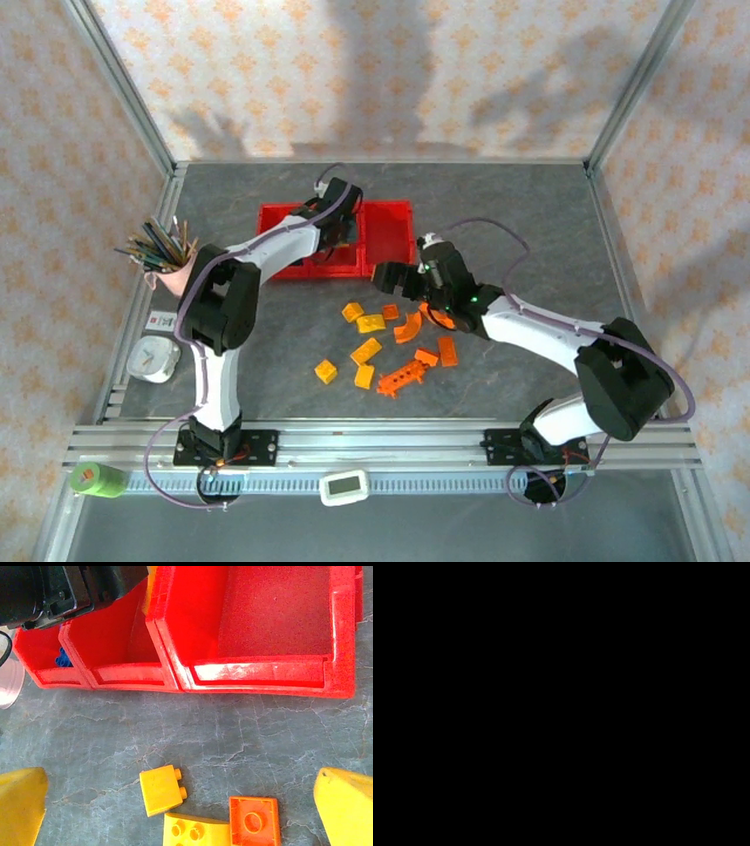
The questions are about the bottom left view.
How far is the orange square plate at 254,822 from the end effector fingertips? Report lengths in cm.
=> 11.9
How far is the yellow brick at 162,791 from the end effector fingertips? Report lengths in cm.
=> 13.4
